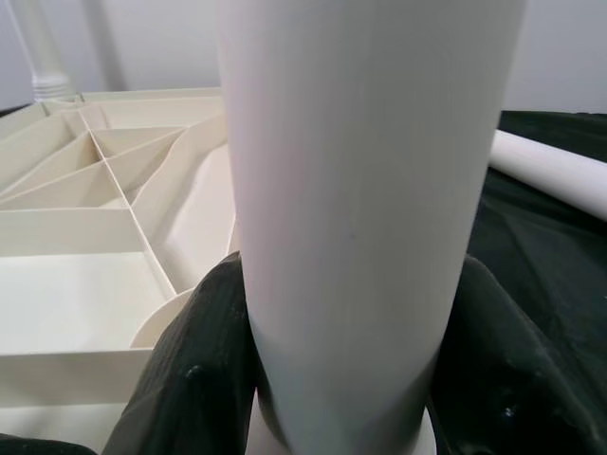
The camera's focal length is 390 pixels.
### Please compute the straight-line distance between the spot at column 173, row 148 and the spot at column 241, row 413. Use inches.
About 11.0 inches.

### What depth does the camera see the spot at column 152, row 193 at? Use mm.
It's 267 millimeters away.

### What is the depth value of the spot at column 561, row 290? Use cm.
Somewhere near 21.1 centimeters.

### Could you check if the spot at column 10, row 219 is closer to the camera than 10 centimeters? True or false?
false

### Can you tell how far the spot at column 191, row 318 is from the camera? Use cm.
About 6.2 centimeters.

